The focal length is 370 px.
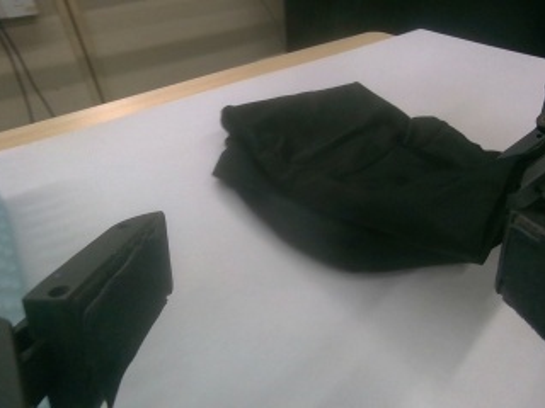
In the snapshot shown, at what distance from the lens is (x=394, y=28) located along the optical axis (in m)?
1.245

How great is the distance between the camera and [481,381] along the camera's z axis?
0.167 meters

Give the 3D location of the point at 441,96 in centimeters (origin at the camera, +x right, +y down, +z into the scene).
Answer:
(19.4, -12.3, 40.9)

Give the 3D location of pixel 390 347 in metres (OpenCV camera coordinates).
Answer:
(0.060, 0.073, 0.183)

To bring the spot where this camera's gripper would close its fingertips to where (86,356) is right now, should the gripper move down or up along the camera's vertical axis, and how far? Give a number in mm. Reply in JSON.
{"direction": "down", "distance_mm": 19}

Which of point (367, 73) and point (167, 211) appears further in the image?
point (367, 73)

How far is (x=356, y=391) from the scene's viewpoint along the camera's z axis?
168mm

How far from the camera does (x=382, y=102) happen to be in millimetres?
333

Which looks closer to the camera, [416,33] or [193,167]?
[193,167]

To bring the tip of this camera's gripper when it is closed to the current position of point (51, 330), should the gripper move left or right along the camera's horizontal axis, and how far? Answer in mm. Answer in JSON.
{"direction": "left", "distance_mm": 53}

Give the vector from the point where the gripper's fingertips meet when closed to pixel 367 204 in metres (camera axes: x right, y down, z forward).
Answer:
(0.041, -0.007, 0.109)

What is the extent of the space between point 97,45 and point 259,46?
2.308ft

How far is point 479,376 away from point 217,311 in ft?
0.447

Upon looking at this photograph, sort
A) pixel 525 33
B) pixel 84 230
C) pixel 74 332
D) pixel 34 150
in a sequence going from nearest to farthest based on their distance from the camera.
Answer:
pixel 74 332 < pixel 84 230 < pixel 34 150 < pixel 525 33

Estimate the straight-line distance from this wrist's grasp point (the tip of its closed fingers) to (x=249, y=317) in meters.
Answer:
0.110

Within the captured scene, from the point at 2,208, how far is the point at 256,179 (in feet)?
0.596

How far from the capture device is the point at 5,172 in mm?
331

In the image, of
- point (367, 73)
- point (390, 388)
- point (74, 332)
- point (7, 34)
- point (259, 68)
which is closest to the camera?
point (74, 332)

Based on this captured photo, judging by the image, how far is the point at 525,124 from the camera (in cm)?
34.8

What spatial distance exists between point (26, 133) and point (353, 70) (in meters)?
0.399

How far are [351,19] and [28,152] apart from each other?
1.328 meters

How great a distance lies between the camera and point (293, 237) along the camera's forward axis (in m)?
0.249

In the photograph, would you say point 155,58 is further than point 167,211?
Yes

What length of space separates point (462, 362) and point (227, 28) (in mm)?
1675

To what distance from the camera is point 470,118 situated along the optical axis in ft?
1.194

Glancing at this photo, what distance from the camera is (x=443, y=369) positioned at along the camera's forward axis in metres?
0.173

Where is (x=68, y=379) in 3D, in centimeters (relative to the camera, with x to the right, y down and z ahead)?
(-3.5, 3.0, 6.5)
